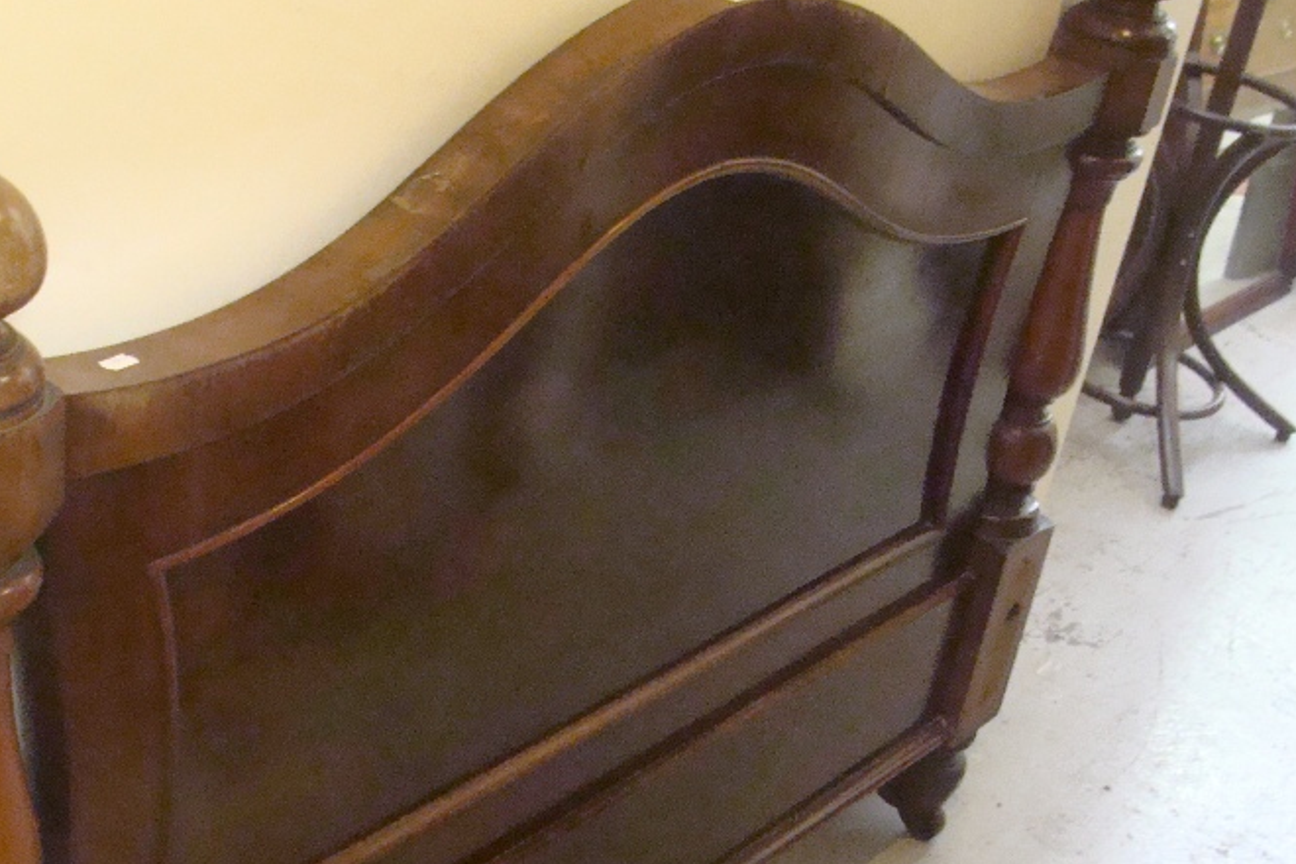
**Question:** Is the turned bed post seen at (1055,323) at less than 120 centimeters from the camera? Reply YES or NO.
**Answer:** NO.

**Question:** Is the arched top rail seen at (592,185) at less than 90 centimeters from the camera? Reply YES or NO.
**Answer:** NO.

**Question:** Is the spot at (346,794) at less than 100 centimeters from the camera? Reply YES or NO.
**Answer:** NO.

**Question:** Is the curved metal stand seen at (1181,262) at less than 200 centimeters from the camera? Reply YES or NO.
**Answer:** NO.

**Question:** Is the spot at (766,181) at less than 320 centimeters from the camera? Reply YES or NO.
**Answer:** YES.

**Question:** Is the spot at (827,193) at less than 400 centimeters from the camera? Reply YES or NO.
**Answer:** YES.

